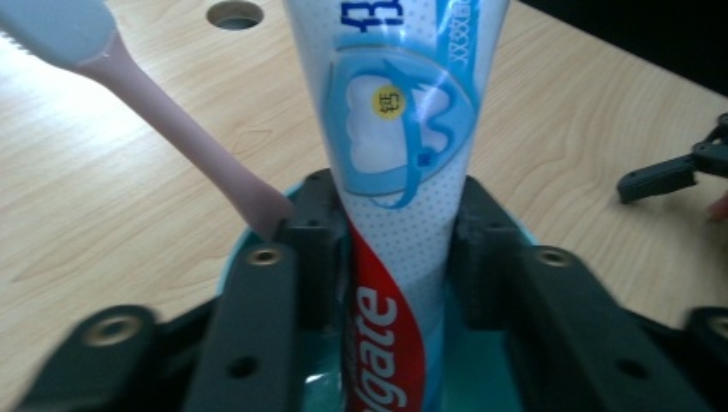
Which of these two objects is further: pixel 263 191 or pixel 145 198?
pixel 145 198

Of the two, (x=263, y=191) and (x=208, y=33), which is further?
(x=208, y=33)

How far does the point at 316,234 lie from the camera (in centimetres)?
7.2

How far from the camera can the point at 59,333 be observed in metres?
0.168

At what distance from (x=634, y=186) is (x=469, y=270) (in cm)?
22.1

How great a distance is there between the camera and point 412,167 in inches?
2.61

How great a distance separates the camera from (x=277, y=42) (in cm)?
31.1

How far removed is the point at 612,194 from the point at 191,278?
0.887 ft

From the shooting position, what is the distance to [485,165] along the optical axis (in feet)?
0.840

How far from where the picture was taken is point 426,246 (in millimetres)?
74

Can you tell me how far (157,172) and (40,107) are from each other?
100mm

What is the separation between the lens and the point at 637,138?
29.3cm

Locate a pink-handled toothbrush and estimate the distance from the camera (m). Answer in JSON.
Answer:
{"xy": [184, 138], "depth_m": 0.073}

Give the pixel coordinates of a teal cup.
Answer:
[323, 392]

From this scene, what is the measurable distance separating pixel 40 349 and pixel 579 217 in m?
0.298

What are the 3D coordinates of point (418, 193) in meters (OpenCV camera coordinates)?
(0.010, -0.002, 0.069)

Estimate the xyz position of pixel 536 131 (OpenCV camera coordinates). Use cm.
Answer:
(13.1, -5.7, 28.3)

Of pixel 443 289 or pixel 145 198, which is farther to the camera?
pixel 145 198

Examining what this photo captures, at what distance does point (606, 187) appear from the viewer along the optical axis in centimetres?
25.8
